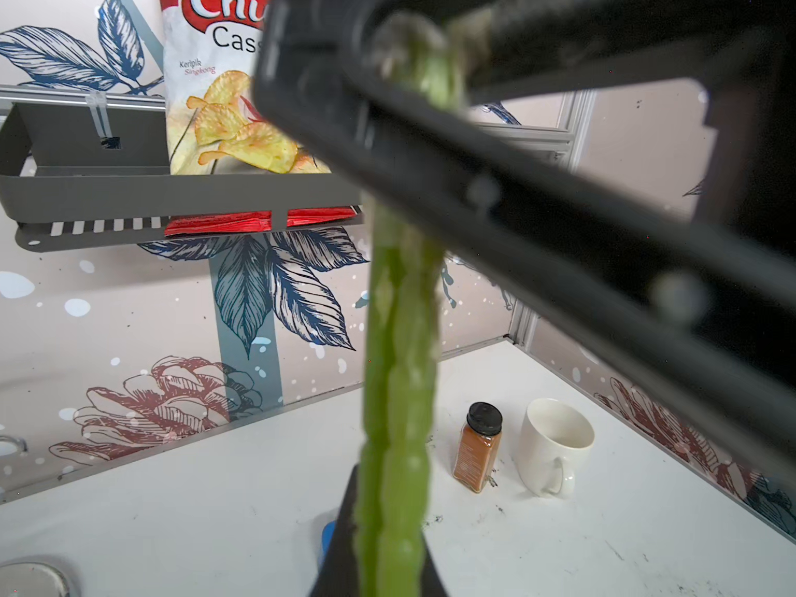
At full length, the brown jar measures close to 4 inches.
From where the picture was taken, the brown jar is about 17 inches away.
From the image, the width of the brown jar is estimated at 2 inches.
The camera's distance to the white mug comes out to 17 inches.
